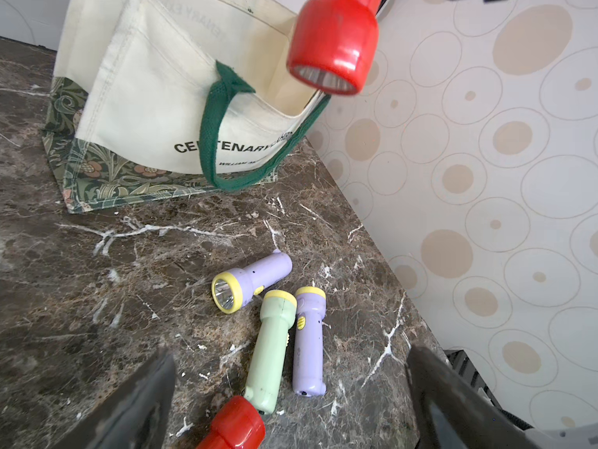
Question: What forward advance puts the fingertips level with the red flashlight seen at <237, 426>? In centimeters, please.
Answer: 6.5 cm

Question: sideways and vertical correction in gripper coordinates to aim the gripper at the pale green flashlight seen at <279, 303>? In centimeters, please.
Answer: Left: 1.3 cm / down: 15.2 cm

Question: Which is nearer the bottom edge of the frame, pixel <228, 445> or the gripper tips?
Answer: Pixel <228, 445>

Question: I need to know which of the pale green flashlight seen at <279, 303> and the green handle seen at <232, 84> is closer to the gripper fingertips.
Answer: The green handle

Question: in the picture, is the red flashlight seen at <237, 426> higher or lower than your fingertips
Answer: Lower

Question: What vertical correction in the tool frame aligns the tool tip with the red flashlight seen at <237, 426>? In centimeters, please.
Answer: Down: 17.2 cm

